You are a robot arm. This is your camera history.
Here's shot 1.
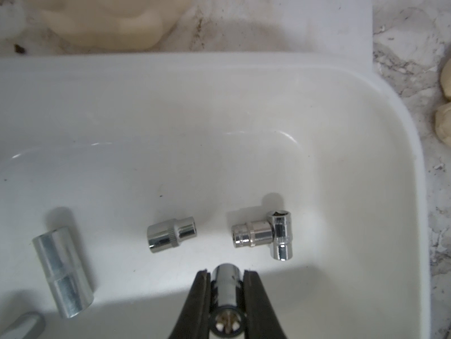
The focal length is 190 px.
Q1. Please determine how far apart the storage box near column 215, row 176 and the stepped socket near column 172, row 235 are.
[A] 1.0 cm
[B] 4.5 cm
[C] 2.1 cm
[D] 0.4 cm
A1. B

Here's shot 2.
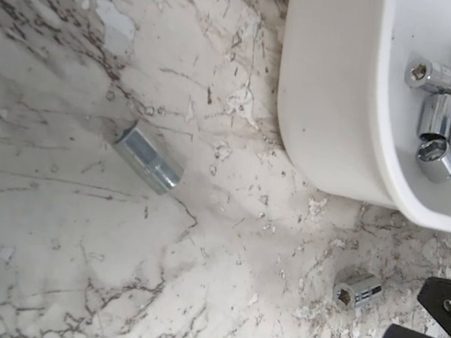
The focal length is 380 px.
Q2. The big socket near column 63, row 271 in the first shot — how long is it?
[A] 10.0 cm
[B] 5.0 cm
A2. B

